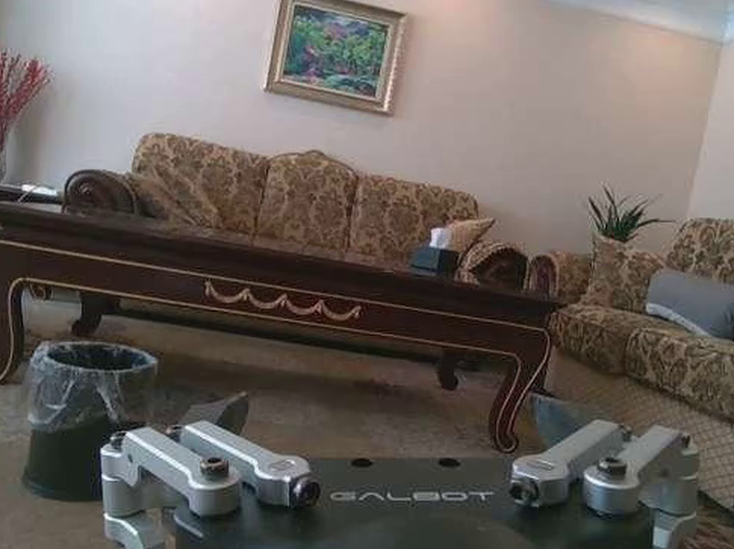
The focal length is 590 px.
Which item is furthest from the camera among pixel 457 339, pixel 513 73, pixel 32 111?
pixel 513 73

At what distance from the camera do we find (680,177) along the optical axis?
13.354 feet

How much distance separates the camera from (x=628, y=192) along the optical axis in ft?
13.204

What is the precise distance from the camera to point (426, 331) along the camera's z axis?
70.62 inches

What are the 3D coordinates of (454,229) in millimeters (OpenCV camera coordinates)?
(481, -249, 3254)

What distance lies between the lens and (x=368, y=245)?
340.6cm

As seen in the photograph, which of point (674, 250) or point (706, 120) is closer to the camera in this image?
point (674, 250)

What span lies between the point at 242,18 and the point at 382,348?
7.288 ft

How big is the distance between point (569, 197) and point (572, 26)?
3.692ft

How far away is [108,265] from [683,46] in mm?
4025

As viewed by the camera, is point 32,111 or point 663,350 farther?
point 32,111

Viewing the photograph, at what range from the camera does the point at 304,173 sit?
11.387 feet

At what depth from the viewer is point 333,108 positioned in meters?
3.732

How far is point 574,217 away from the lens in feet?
13.071

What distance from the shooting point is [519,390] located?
1.853 metres

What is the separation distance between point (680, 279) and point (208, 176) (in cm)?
244.2

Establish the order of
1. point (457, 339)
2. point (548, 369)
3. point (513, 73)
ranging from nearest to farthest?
point (457, 339)
point (548, 369)
point (513, 73)

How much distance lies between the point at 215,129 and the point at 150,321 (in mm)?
1394

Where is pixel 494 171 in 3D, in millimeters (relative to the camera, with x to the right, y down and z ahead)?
(835, -677, 3896)

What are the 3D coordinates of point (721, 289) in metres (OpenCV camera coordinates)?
(1.312, 0.056, 2.190)

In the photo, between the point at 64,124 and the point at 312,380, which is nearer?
the point at 312,380

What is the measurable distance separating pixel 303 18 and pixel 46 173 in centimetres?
182.8

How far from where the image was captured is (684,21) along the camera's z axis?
3.986 metres
